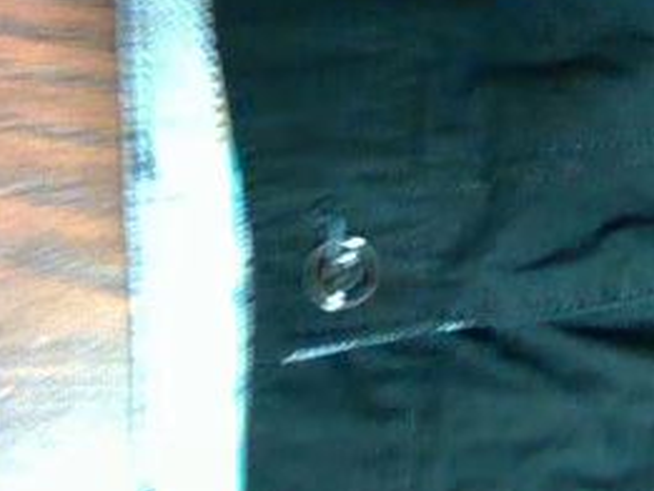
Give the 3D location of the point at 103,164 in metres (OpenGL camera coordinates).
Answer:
(-0.046, 0.017, -0.190)

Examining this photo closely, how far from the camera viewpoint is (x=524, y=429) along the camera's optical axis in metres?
0.195

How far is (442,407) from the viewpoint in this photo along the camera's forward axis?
7.67 inches

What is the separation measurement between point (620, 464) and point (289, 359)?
8.8cm

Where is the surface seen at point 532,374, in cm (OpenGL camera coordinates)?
(5.0, -3.1, -19.3)

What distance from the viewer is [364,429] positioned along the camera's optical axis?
196 mm

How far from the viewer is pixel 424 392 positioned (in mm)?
194

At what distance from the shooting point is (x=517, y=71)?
0.194m

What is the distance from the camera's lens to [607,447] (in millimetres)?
195

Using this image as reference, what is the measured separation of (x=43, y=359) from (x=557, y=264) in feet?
0.383

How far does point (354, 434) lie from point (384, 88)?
0.269 ft

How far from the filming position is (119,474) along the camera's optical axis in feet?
0.638

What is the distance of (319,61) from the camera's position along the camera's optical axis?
7.59 inches

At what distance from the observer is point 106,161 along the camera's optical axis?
0.623ft

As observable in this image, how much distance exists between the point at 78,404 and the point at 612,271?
12.6 centimetres

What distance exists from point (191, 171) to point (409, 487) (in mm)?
89

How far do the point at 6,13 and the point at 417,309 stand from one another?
10.5cm

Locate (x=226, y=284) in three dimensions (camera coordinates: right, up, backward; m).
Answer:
(-0.022, -0.009, -0.193)
